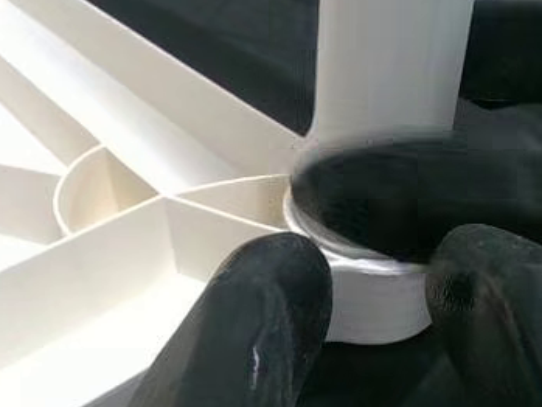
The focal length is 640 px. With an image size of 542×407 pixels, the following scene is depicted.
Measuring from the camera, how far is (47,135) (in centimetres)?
24.5

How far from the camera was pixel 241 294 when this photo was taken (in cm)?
7.3

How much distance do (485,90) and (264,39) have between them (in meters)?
0.19

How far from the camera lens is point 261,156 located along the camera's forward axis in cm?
20.9

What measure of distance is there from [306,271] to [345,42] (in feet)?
0.18

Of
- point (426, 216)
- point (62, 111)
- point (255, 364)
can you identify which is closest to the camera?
point (255, 364)

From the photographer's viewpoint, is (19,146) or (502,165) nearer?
(502,165)

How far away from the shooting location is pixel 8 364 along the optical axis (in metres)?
0.15

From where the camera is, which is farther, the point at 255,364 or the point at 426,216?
the point at 426,216

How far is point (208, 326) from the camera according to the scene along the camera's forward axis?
0.225 ft

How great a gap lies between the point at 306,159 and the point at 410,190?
2.7 cm

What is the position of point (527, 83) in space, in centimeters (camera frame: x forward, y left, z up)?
(16.0, -6.7, 3.2)

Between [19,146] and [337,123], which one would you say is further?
[19,146]

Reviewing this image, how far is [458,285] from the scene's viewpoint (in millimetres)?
86

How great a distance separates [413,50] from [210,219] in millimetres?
65

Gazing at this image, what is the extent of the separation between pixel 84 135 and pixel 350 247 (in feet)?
0.42

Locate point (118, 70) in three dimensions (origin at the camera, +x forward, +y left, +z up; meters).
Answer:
(0.275, 0.064, 0.057)

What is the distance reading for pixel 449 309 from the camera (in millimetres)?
91

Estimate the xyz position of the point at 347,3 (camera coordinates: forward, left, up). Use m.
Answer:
(0.119, -0.015, 0.038)

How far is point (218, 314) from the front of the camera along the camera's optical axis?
70mm

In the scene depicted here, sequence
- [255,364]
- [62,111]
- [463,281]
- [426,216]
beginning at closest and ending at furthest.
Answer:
[255,364] → [463,281] → [426,216] → [62,111]

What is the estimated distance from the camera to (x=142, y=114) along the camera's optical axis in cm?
25.7
